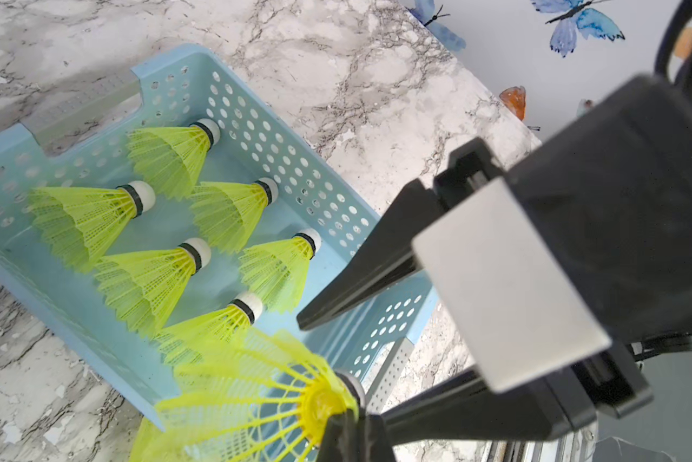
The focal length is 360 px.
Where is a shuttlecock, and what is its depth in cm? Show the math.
Location: (81, 218)
Opposite edges: (91, 188), (96, 259)
Apparent size = √((96 - 91)² + (259 - 188)²) = 71 px
Physical size ≈ 4.9 cm
Depth = focal length · physical size / apparent size = 360 · 4.9 / 71 = 24.8 cm
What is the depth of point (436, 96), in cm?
56.0
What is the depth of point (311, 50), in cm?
48.6
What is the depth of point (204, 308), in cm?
31.4
